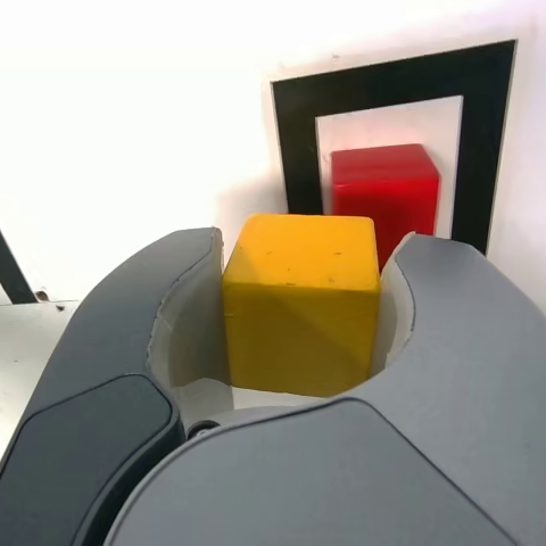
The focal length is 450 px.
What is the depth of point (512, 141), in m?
0.194
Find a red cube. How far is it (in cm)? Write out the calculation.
Location: (387, 184)
Edges: (332, 208), (437, 205)
Size in the image = sqrt((437 - 332)^2 + (208 - 205)^2) = 105 px
Real size: about 4.0 cm
Depth = focal length * real size / size in the image = 450 * 4.0 / 105 = 17.1 cm
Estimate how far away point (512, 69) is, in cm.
17.9
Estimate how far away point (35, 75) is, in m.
0.211
